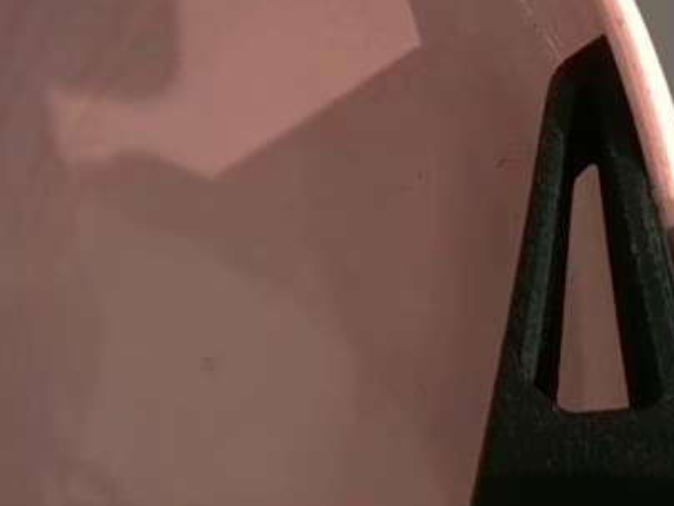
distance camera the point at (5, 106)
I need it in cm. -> about 20.8 cm
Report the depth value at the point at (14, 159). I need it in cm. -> about 21.0 cm
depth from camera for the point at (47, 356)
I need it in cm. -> about 21.0 cm
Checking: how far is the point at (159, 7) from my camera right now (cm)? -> about 19.0 cm
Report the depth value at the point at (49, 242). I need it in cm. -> about 20.9 cm
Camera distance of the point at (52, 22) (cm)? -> about 20.2 cm
